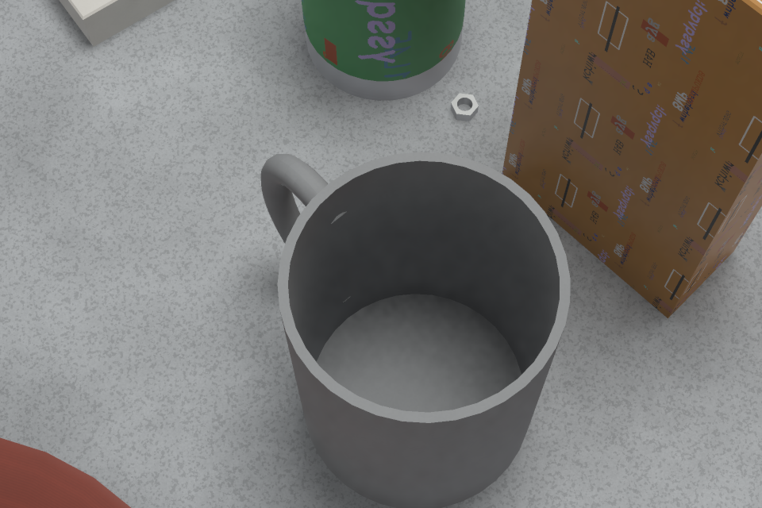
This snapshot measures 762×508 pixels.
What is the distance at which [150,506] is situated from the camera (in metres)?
0.441

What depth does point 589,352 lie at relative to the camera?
0.462 meters

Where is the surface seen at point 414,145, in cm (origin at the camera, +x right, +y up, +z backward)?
(1.4, 4.3, -49.8)

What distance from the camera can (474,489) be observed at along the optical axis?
0.431 meters

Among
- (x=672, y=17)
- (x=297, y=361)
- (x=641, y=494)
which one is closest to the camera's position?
(x=672, y=17)

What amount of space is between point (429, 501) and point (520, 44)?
19.8cm

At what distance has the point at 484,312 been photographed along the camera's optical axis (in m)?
0.460

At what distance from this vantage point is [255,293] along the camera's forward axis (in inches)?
18.63

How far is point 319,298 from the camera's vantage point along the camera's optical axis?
42.0cm

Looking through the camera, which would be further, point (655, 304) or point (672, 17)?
point (655, 304)

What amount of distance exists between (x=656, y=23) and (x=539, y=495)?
0.179 metres

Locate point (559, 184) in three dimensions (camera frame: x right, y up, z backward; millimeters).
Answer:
(66, 26, -458)

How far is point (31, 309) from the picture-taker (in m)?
0.471

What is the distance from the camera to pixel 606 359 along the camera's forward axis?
0.461 metres

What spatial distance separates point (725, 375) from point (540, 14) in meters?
0.159

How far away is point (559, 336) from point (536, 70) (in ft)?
0.346

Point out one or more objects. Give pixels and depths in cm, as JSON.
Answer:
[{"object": "nut", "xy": [467, 101], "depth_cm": 50.3}]

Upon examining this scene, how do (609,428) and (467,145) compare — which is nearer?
(609,428)
